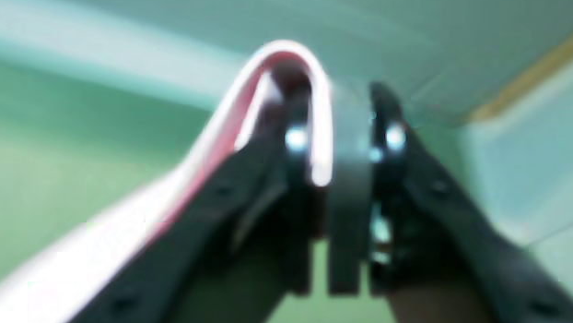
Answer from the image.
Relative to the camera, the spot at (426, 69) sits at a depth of 52.3cm.
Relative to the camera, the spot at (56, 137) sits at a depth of 39.6cm.
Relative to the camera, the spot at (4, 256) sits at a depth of 34.2cm.
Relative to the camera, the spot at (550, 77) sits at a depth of 54.9cm.
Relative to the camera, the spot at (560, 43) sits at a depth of 50.1cm.
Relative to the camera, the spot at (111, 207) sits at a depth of 38.6cm.
